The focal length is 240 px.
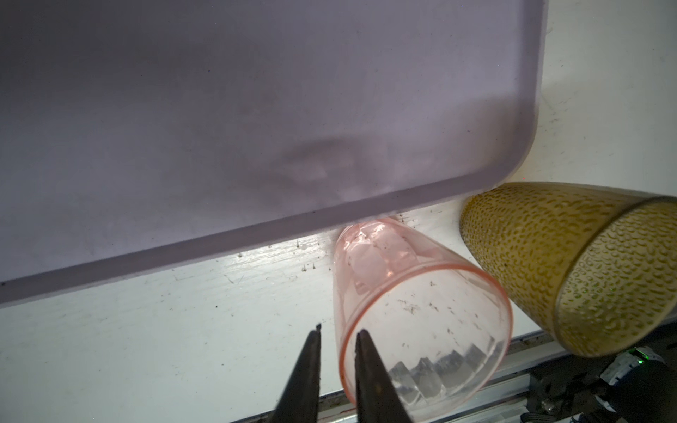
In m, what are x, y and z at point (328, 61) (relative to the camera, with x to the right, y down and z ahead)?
(-0.004, -0.069, 0.123)

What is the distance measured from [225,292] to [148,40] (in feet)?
0.438

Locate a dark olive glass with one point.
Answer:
(571, 263)

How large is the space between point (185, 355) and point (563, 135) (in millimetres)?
297

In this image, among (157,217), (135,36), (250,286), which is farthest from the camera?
(250,286)

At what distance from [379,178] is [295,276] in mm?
83

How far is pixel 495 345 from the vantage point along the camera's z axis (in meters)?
0.103

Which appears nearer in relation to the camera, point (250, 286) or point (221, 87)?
point (221, 87)

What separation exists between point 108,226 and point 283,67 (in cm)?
12.3

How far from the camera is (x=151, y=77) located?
0.113 metres

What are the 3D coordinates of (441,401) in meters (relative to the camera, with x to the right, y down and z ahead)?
(0.047, 0.083, 0.108)

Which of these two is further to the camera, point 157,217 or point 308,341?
point 157,217

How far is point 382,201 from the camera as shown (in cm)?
15.0

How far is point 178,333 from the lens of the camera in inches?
6.28

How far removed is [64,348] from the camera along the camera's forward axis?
0.149 metres

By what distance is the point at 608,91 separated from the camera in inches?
6.19

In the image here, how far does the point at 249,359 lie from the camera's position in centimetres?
17.6

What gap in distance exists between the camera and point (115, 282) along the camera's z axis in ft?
0.466
